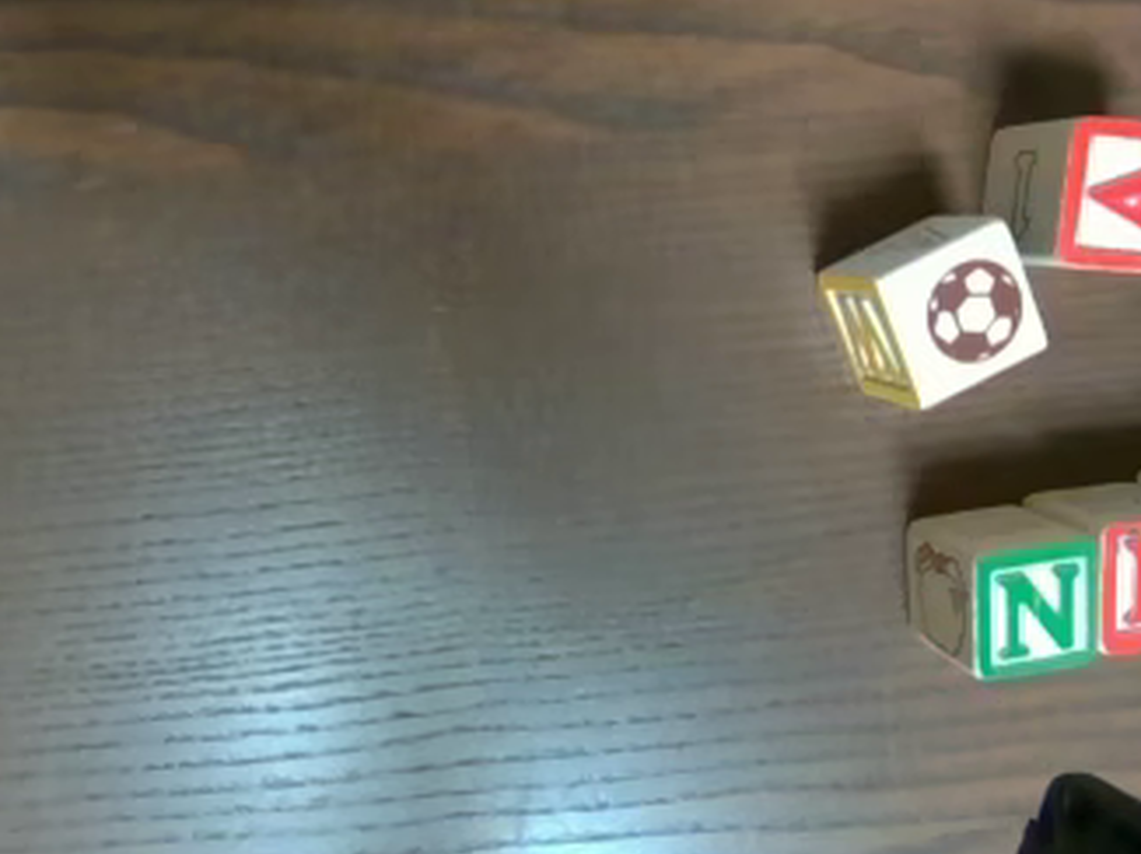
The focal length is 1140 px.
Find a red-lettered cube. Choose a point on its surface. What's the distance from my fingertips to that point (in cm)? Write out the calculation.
Where the fingertips would meet: at (469, 842), depth ≈ 9.5 cm
Red-lettered cube: at (1090, 176), depth ≈ 23.0 cm
Forward = object depth - fingertip depth = 23.0 - 9.5 = 13.5 cm
Right of the fingertips ≈ 12.5 cm
Down from the fingertips ≈ -8.7 cm
Straight-line distance = sqrt(forward^2 + right^2 + down^2) = sqrt(13.5^2 + 12.5^2 + (-8.7)^2) = 20.4 cm
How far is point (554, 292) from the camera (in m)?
0.251
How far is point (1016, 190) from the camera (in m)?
0.247
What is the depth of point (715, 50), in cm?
24.7
